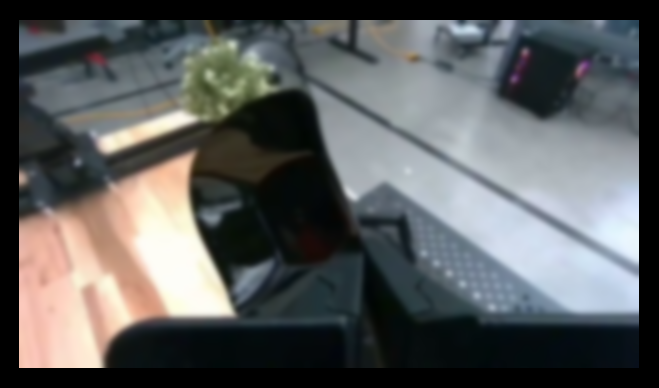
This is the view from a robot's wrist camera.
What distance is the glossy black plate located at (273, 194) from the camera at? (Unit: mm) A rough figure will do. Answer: Estimated at 127 mm.
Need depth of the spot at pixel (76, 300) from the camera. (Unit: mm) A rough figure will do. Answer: It's roughly 452 mm from the lens.
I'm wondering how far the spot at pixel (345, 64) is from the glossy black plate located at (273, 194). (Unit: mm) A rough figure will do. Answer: It's about 3185 mm.
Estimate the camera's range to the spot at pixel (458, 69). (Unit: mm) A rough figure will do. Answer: 2986 mm, roughly.
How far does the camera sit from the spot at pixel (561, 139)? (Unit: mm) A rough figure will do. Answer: Somewhere near 2210 mm.
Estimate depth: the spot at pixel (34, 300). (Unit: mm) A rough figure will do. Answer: Roughly 451 mm.
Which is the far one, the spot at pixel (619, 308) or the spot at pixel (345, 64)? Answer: I'd go with the spot at pixel (345, 64).
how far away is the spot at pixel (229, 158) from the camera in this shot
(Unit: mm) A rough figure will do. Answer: Maybe 127 mm.
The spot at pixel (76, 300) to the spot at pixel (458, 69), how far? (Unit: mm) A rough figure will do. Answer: The distance is about 3258 mm.
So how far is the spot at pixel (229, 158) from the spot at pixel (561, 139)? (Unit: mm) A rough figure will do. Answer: ~2676 mm
